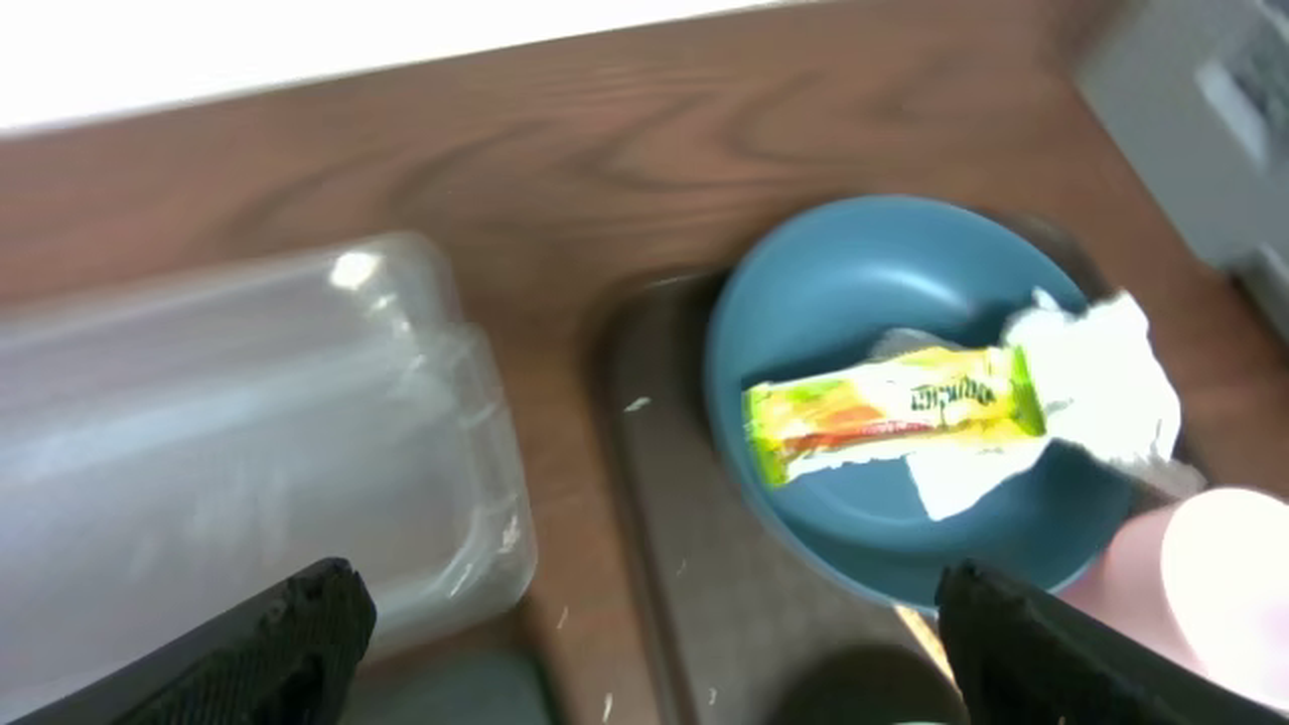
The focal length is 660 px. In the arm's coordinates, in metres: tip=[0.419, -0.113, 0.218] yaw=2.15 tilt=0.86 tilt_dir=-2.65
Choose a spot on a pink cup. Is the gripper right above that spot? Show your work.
Pink cup: at (1183, 585)
Where the gripper would land: (595, 624)
Error right in the picture: about 0.211 m
Error up in the picture: about 0.014 m
Picture right, in the arm's axes = (cos(yaw), sin(yaw)) = (cos(2.15), sin(2.15)) = (-0.547, 0.837)
Picture up, in the arm's axes = (-sin(yaw), cos(yaw)) = (-0.837, -0.547)
Move = error right * picture right + error up * picture up = 0.211 * (-0.547, 0.837) + 0.014 * (-0.837, -0.547) = (-0.127, 0.169) m
Goal = tip + move = (0.419, -0.113) + (-0.127, 0.169) = (0.292, 0.056) m
Distance to move = sqrt((-0.127)^2 + 0.169^2) = 0.211 m
Lined up (within 0.02 m)? 0.211 >= 0.02, so no
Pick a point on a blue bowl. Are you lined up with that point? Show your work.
Blue bowl: at (883, 262)
Where the gripper would land: (595, 624)
Error right in the picture: about 0.149 m
Error up in the picture: about 0.187 m
Picture right, in the arm's axes = (cos(yaw), sin(yaw)) = (cos(2.15), sin(2.15)) = (-0.547, 0.837)
Picture up, in the arm's axes = (-sin(yaw), cos(yaw)) = (-0.837, -0.547)
Move = error right * picture right + error up * picture up = 0.149 * (-0.547, 0.837) + 0.187 * (-0.837, -0.547) = (-0.238, 0.022) m
Goal = tip + move = (0.419, -0.113) + (-0.238, 0.022) = (0.181, -0.091) m
Distance to move = sqrt((-0.238)^2 + 0.022^2) = 0.239 m
Lined up (within 0.02 m)? 0.239 >= 0.02, so no
